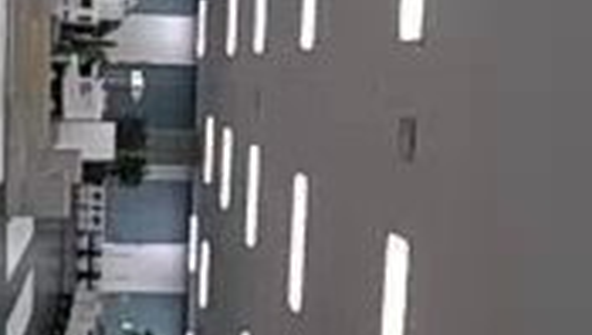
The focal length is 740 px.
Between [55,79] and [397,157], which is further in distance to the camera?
[55,79]

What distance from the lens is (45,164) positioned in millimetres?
7012

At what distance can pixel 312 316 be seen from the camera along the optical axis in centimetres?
631.3

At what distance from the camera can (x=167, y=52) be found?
1211.2 centimetres

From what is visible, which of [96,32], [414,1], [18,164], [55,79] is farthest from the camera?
[96,32]

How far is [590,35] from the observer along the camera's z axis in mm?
2800

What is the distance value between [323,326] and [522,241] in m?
3.00

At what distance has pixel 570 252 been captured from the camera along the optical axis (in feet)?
9.61

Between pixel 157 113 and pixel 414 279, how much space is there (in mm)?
8666

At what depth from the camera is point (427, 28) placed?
4181 millimetres

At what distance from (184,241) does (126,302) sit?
4.835 ft

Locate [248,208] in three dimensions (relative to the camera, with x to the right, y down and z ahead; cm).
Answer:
(-60.4, 48.0, 892.9)

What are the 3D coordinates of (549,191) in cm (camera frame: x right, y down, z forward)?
(97.1, 8.5, 305.2)

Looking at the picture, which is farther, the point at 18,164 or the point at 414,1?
the point at 18,164

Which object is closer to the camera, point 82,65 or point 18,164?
point 18,164

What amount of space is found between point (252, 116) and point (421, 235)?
16.519 ft

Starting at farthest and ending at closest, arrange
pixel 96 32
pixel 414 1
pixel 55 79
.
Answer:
pixel 96 32 → pixel 55 79 → pixel 414 1

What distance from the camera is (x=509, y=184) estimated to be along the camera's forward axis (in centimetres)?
334.7

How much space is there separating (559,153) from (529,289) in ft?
1.93

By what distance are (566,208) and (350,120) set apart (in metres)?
2.65

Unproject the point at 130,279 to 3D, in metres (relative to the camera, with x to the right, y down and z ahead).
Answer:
(-2.890, 1.926, 12.564)

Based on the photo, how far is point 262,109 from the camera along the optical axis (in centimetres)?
850.7

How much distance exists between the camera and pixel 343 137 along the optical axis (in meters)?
5.65
